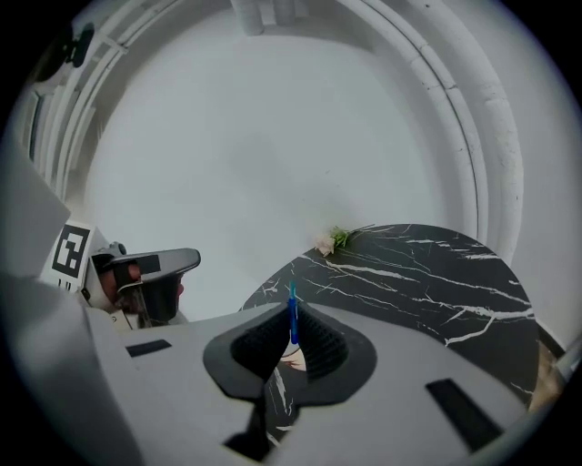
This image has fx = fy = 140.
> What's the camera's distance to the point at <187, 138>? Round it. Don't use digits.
Fifty-five centimetres.
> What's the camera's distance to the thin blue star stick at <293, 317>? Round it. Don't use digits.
Ten centimetres.
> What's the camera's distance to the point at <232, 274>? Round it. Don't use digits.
Seventy-seven centimetres.
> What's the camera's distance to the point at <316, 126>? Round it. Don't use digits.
Fifty-four centimetres.
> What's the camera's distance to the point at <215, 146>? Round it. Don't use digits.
Fifty-seven centimetres.
